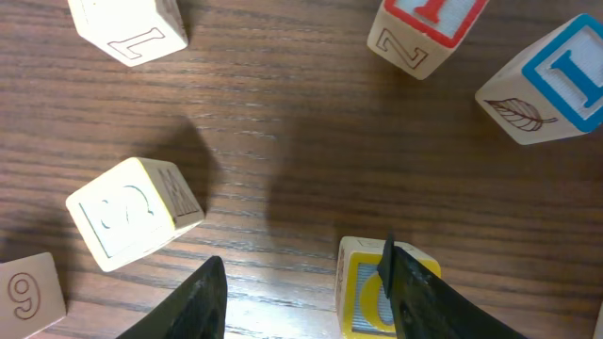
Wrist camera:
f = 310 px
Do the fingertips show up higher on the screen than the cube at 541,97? No.
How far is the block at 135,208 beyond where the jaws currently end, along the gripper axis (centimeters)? 1.6 cm.
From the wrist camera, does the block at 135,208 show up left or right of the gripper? Left.
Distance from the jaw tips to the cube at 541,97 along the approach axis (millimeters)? 29 mm.
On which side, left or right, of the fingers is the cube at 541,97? Right.
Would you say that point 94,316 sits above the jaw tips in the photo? No.
